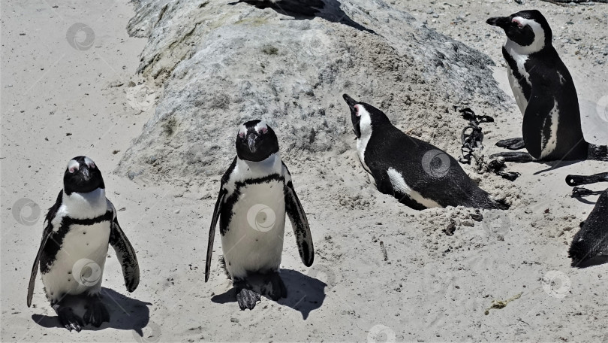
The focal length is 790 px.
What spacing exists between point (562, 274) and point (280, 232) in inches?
71.3

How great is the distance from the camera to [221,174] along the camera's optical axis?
6.07 metres

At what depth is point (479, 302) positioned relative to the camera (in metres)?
4.80

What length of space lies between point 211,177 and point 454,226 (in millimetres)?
1876

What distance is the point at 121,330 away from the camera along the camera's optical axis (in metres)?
4.50

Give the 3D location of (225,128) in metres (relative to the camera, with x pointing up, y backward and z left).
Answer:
(0.34, -6.24, 0.62)

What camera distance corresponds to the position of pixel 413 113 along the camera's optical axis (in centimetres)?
702

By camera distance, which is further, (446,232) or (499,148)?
(499,148)

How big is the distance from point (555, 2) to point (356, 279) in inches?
262

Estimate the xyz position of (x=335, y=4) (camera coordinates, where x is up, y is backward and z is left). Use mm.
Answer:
(1608, -7586, -307)

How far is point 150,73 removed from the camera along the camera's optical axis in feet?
23.9

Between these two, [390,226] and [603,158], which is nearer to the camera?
[390,226]

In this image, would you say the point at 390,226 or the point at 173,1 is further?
the point at 173,1

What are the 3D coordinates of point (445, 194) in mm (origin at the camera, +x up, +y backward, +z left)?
(-172, -5922, -1064)

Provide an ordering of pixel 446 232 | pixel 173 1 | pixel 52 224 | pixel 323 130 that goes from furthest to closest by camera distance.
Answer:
pixel 173 1, pixel 323 130, pixel 446 232, pixel 52 224

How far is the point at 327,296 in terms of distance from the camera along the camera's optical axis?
190 inches

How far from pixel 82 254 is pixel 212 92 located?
2.28 metres

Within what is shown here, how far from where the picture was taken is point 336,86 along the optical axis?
6.93 m

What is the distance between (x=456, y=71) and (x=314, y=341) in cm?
407

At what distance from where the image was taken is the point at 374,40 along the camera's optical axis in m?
7.29

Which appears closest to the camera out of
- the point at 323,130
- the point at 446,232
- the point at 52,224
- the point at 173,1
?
the point at 52,224

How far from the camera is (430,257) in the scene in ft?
17.2

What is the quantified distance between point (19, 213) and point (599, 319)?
393 cm
